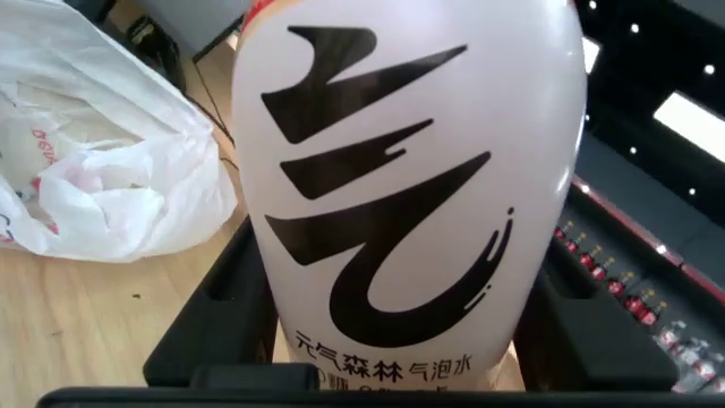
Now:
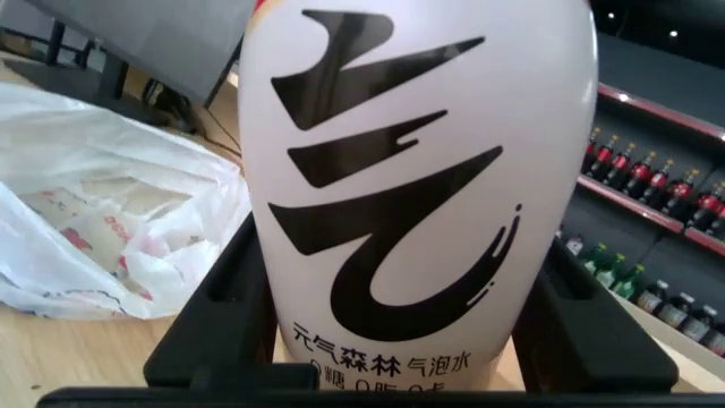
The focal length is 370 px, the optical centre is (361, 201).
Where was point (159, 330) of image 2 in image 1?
[55, 272]
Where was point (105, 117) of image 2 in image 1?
[75, 19]
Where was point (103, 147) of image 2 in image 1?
[61, 55]
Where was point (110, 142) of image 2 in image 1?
[72, 52]
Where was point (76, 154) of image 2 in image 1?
[23, 50]
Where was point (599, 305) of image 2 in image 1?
on the gripper
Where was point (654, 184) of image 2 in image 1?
[595, 275]
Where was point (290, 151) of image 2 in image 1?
moved
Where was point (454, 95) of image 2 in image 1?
moved
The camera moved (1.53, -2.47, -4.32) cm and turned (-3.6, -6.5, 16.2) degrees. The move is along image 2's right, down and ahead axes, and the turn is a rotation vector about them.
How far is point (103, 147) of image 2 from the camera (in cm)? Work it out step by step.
Match in image 1: (61, 55)
Lens distortion: small
Without the rotation = (61, 55) rotated by (3.6, 6.5, -16.2) degrees = (91, 120)
Parallax in y = 120 − 147 = -27 px
Pixels from centre = 120 − 201 = -81 px
Depth = (focal length × move down − pixels from centre × move ahead) / parallax = (370 × (-2.47) − (-81) × (-4.32)) / (-27) = (-913.9 − 349.92) / (-27) = -1263.82 / (-27) = 46.8 cm
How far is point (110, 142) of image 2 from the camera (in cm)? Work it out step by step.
Match in image 1: (72, 52)
Lens distortion: small
Without the rotation = (72, 52) rotated by (3.6, 6.5, -16.2) degrees = (99, 115)
Parallax in y = 115 − 142 = -27 px
Pixels from centre = 115 − 201 = -86 px
Depth = (focal length × move down − pixels from centre × move ahead) / parallax = (370 × (-2.47) − (-86) × (-4.32)) / (-27) = (-913.9 − 371.52) / (-27) = -1285.42 / (-27) = 47.6 cm
